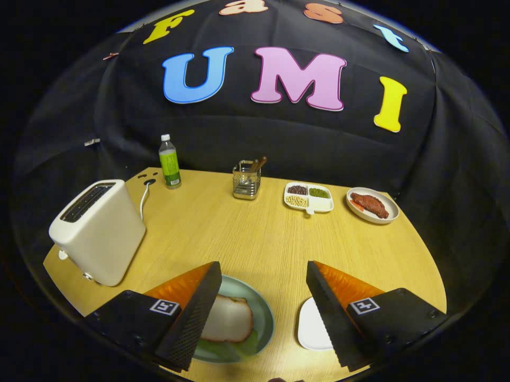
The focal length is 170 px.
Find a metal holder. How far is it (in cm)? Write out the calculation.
Location: (247, 180)
Edges: (232, 179), (260, 179)
Apparent size = 260 - 232 = 28 px
Real size ≈ 8.6 cm
Distance = focal length * real size / apparent size = 170 * 8.6 / 28 = 52.2 cm
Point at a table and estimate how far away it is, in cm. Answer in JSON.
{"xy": [251, 238], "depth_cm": 38.8}
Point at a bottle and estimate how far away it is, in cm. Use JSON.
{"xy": [169, 168], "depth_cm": 51.2}
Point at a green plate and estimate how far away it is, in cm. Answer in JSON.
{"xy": [263, 313], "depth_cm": 21.6}
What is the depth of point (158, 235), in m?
0.354
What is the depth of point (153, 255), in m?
0.297
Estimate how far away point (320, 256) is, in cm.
35.1
